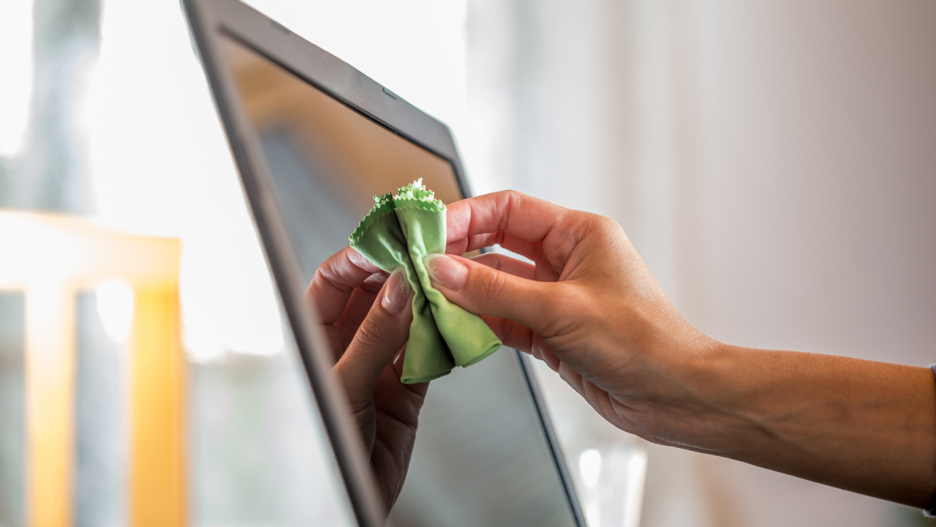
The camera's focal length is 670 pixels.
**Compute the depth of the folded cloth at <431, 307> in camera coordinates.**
33.9 cm

